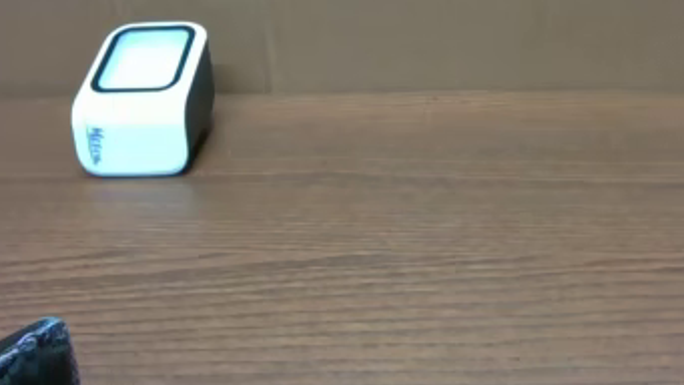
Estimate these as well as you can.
**Jaw opening for the small box, in centimetres? A rough figure will do.**
Best guess: 11 centimeters.

**From where this photo was taken, how far away is the small box, in centimetres? A rough figure will do.**
Maybe 50 centimeters.

